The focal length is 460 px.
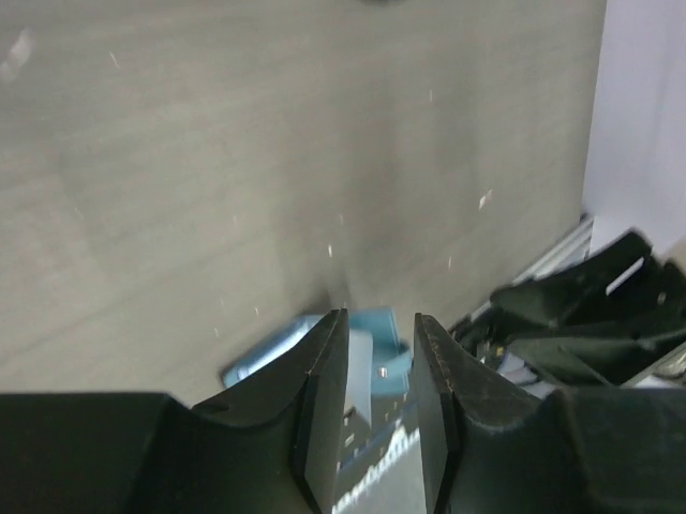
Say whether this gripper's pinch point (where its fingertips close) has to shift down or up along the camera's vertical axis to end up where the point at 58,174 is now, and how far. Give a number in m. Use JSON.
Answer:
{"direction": "up", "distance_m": 0.063}

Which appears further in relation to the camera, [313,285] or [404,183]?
[404,183]

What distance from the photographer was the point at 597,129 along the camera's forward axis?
0.701 meters

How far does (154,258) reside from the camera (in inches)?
12.17

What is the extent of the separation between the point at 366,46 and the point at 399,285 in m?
0.233

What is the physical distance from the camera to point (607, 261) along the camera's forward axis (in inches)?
12.99

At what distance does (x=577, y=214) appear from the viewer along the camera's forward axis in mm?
745

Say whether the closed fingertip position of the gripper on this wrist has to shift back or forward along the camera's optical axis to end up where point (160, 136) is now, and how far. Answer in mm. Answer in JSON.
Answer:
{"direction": "forward", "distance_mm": 139}

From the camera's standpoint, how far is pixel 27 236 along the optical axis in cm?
26.1

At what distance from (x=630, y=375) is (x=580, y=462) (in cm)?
32.2

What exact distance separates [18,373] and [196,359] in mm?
106

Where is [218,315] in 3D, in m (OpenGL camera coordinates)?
(-0.091, -0.043, -0.352)

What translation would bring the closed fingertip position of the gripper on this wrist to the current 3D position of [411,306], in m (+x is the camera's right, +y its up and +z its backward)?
(0.065, -0.036, -0.361)

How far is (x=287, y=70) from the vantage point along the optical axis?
328 millimetres

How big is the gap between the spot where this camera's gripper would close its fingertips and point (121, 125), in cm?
20.6

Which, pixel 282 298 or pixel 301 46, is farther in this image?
pixel 282 298

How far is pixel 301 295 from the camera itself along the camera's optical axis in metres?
0.399

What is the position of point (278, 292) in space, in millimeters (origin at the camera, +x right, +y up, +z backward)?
(-52, -29, -383)

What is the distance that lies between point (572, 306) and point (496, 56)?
28.3cm

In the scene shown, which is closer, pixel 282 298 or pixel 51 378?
pixel 51 378

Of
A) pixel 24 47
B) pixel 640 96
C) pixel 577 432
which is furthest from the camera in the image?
pixel 640 96

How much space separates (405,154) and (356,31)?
119 millimetres

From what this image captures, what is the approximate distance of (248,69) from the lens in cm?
30.9

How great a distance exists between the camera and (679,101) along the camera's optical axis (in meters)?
0.604

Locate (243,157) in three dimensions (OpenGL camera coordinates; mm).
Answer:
(-68, 68, -327)

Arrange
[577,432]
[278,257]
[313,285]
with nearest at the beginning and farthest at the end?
[577,432]
[278,257]
[313,285]

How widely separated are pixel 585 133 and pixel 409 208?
397 mm
